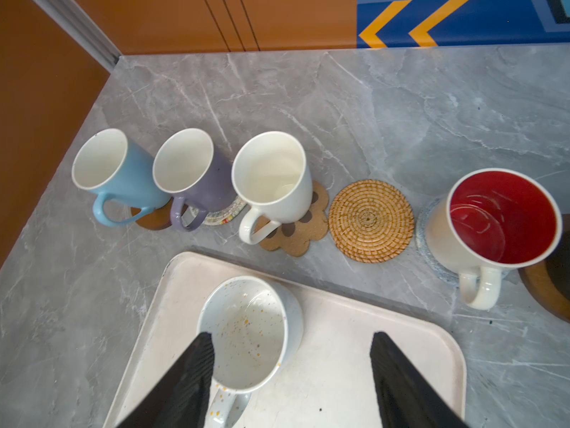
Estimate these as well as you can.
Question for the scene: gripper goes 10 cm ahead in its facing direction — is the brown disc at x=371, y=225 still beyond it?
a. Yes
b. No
a
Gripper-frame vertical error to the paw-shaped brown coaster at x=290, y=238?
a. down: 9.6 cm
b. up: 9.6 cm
a
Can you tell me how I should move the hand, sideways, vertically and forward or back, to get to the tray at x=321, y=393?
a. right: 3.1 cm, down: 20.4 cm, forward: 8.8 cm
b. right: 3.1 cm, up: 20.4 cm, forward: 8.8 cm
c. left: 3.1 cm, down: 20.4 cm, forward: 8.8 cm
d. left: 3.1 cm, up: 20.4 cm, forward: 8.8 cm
a
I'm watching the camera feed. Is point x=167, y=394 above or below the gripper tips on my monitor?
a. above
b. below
b
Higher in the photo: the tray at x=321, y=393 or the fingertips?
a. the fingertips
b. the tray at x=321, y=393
a
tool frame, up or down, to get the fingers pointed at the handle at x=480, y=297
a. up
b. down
b
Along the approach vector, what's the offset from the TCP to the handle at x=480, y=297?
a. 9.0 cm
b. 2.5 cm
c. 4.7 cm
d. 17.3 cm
a
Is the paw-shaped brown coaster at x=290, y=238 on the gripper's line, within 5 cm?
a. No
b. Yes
a
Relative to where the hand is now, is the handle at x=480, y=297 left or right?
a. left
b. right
b
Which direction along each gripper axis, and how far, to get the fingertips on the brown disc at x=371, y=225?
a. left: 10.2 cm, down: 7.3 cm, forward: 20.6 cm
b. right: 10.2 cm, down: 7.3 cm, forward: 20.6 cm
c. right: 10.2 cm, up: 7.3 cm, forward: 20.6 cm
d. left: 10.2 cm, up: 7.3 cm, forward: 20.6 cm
b
